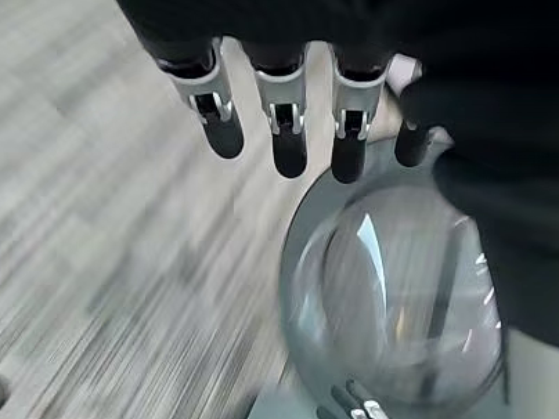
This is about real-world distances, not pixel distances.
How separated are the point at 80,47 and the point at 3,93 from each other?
0.15 metres

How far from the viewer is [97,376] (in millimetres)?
664

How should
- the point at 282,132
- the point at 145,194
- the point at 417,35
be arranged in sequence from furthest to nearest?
the point at 145,194, the point at 282,132, the point at 417,35

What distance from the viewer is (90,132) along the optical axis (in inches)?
30.14

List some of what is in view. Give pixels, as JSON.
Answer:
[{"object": "grey wood-plank floor", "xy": [31, 205]}]

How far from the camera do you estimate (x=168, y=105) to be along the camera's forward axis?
2.870 feet

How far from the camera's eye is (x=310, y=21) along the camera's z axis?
0.221 feet

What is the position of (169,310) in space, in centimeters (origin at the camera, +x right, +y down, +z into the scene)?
(-18.7, 17.5, 76.3)

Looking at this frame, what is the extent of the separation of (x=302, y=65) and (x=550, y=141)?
0.10 metres

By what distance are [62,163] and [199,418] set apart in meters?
0.47

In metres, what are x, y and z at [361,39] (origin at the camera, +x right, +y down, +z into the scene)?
(0.013, -0.026, 0.068)

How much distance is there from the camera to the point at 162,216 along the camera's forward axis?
31.71 inches

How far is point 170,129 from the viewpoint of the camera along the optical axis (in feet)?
2.83

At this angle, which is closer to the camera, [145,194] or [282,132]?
[282,132]

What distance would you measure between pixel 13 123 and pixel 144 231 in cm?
23.8

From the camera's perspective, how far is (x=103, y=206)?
2.441ft

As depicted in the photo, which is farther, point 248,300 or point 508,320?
point 248,300

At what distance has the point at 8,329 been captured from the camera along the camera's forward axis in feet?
2.03
